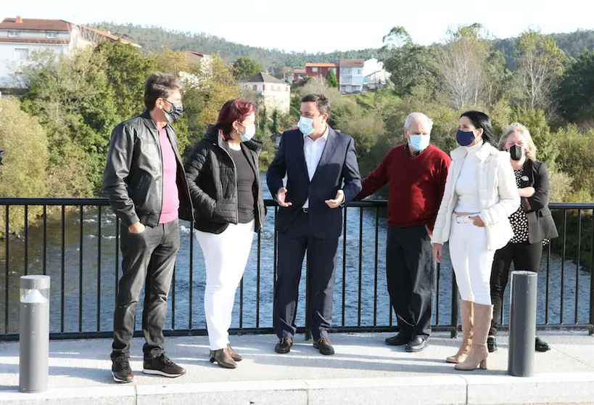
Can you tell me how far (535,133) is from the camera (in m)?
41.6

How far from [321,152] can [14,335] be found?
2915mm

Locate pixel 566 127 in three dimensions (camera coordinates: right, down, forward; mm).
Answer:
(21120, -5892, 57625)

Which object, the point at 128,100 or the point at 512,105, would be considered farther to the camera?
the point at 512,105

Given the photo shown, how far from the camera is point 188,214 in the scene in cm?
528

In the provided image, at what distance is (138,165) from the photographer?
4887 mm

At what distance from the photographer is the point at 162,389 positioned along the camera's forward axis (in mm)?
4852

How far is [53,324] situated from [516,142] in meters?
16.1

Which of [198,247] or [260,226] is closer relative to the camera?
[260,226]

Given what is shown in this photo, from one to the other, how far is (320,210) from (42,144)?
38.4 meters

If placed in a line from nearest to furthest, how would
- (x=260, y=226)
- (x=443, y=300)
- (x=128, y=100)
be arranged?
(x=260, y=226) → (x=443, y=300) → (x=128, y=100)

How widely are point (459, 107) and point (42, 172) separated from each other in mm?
38326

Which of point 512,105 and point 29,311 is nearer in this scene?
point 29,311

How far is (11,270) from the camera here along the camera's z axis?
2814cm

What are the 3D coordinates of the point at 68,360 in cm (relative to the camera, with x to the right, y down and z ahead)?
(-170, 118, 547)

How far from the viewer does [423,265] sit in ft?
19.6

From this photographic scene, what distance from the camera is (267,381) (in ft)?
16.7

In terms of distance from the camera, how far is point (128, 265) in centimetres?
501

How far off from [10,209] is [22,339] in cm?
2658

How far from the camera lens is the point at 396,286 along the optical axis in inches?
242

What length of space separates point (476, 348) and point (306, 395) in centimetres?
140

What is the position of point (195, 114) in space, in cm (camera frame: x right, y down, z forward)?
(-962, -835, 6956)

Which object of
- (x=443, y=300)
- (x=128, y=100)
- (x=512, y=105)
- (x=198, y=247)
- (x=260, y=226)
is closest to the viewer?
(x=260, y=226)
